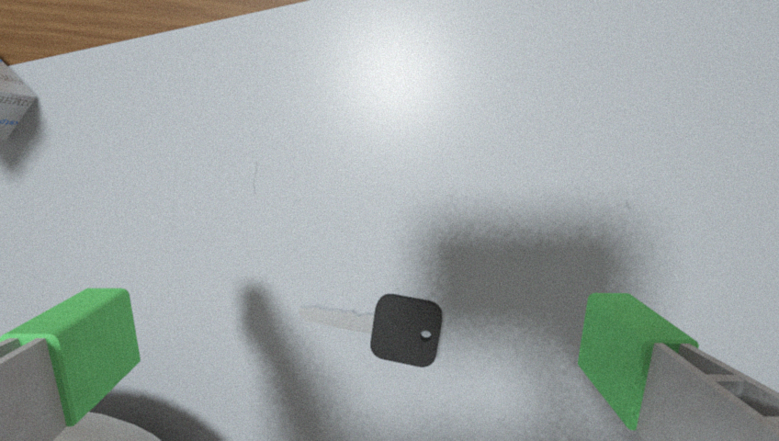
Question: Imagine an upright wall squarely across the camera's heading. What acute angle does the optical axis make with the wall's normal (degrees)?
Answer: 78 deg.

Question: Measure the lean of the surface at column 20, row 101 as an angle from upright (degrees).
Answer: 0 deg.

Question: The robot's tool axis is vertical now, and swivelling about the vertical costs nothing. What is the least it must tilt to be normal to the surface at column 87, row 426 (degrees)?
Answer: 67 deg.

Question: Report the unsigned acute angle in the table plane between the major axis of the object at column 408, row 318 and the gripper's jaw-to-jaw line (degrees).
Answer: 7 deg.

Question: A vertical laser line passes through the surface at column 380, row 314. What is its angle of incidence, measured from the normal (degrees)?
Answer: 0 deg.

